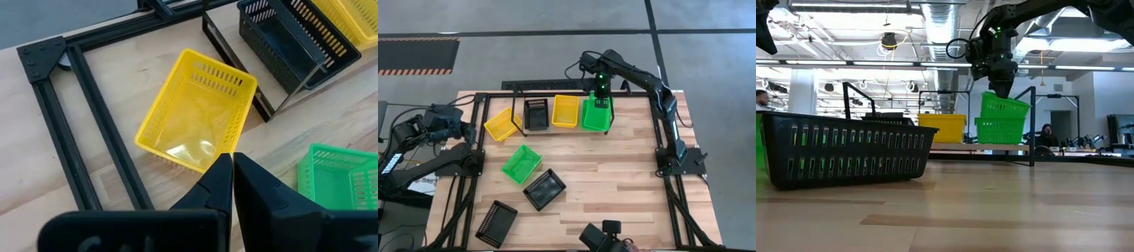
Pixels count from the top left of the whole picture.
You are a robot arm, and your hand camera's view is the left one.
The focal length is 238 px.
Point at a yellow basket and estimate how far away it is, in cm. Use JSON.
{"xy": [195, 108], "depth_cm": 36.0}
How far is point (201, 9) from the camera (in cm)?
41.4
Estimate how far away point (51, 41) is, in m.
0.34
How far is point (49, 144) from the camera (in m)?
0.31
